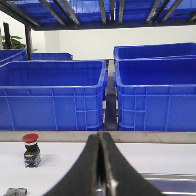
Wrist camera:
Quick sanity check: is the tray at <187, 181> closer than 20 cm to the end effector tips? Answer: nope
